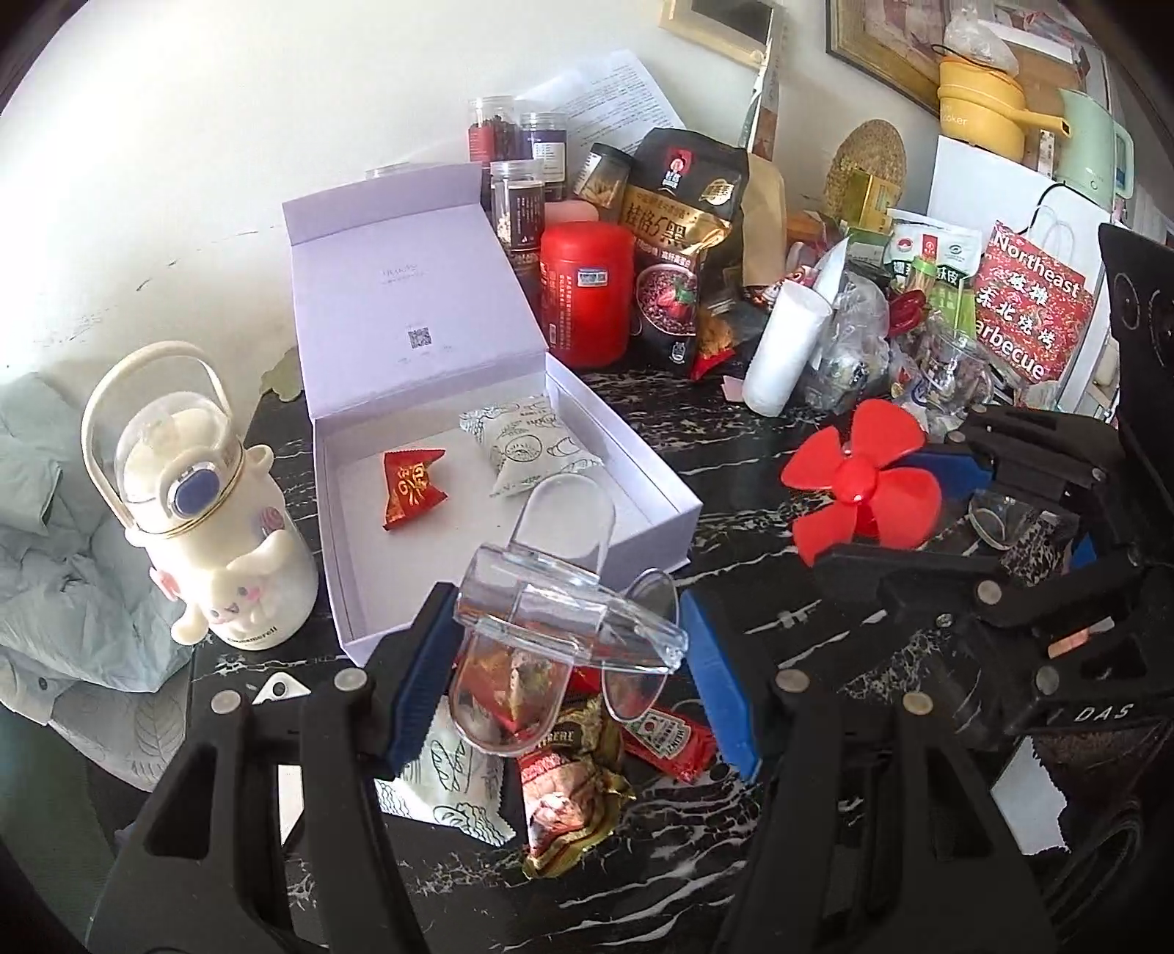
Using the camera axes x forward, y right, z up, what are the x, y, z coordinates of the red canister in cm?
(41.1, 1.2, 21.1)
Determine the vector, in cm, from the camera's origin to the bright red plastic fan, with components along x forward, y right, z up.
(9.8, 8.6, -0.9)
